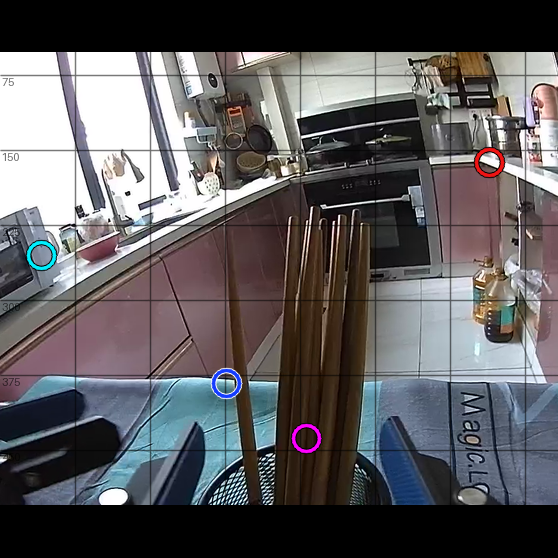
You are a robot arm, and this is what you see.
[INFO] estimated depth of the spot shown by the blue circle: 0.38 m
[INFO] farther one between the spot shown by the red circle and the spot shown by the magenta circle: the spot shown by the red circle
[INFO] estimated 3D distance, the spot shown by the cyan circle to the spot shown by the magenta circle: 1.04 m
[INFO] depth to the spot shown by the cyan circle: 0.90 m
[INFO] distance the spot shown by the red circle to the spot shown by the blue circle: 1.87 m
